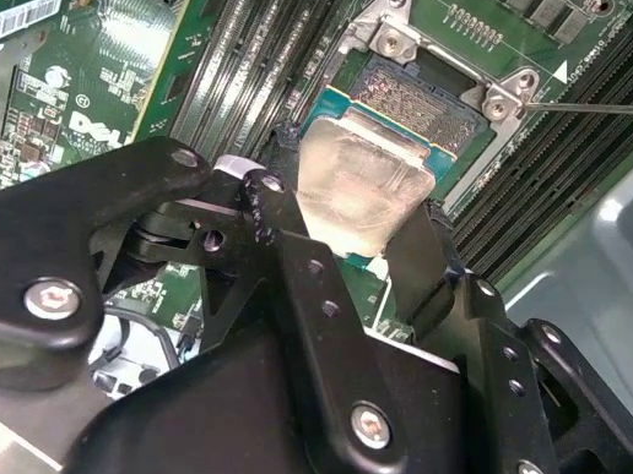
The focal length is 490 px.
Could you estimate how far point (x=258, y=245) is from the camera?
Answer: ~9.7 centimetres
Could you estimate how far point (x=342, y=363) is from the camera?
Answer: ~7.0 centimetres
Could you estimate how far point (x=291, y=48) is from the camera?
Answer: ~16.6 centimetres
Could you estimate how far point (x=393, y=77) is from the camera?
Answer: ~17.0 centimetres
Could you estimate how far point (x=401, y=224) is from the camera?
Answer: ~15.5 centimetres
